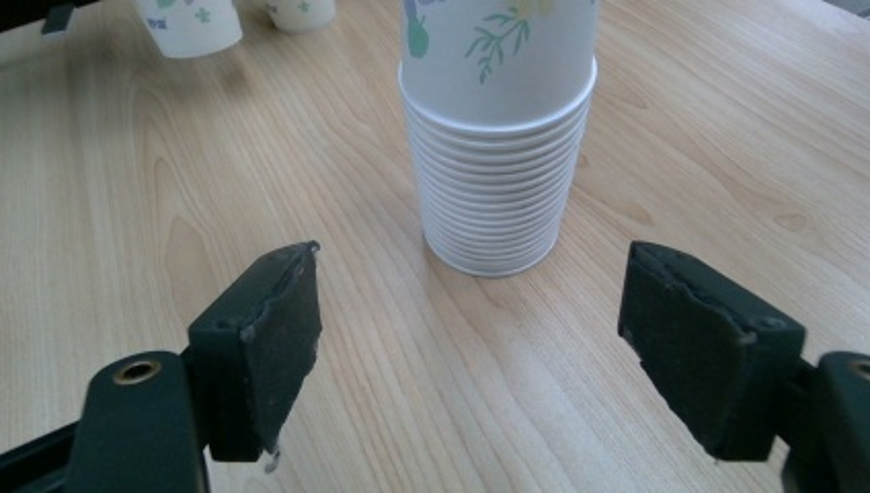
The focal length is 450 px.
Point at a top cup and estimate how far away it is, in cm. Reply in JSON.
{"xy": [497, 54], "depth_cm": 12.7}
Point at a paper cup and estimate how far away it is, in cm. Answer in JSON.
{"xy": [193, 27], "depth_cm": 26.9}
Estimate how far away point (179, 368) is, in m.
0.06
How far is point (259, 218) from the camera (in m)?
0.26
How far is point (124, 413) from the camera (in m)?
0.06
